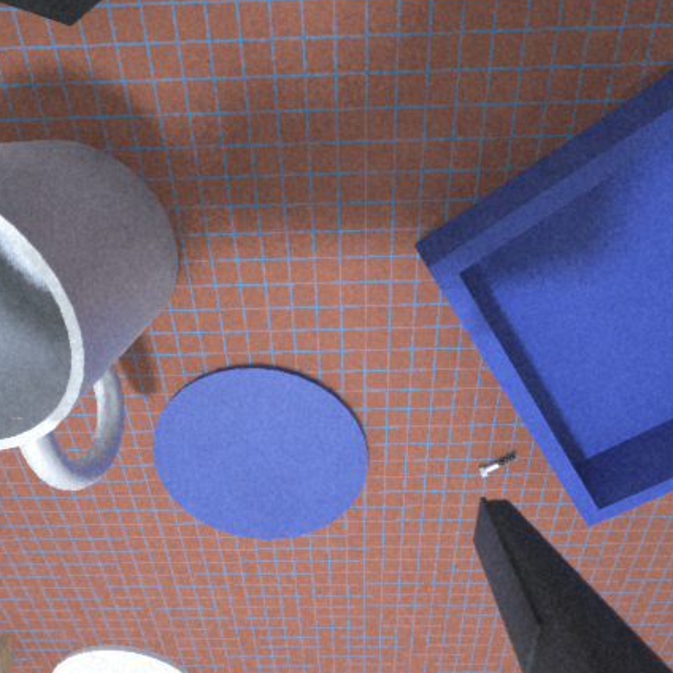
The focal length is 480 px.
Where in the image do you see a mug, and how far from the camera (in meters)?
(0, 313), 0.180 meters

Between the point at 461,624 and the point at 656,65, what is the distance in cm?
29.0

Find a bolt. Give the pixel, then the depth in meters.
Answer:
(496, 465), 0.224 meters

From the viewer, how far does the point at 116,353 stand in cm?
14.4

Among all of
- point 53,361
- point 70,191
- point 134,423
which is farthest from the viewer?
point 134,423

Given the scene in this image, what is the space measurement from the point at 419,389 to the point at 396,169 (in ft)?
0.302

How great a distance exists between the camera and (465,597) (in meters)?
0.268

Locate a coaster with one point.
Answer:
(261, 451)

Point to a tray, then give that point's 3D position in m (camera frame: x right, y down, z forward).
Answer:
(638, 281), at (0.118, -0.021, 0.188)

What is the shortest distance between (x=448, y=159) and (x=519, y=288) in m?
0.056

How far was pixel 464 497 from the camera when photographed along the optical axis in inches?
9.32

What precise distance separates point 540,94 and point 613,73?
0.023m

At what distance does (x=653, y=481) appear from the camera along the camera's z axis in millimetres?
194

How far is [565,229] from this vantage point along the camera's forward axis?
7.10 inches

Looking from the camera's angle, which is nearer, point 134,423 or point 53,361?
point 53,361

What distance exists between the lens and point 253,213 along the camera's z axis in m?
0.181

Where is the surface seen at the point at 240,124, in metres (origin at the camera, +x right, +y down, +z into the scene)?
(-0.033, -0.072, 0.170)

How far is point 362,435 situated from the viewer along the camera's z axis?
0.217 meters

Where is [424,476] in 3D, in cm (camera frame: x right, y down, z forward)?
(4.4, 7.0, 23.1)

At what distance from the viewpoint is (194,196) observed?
179 millimetres
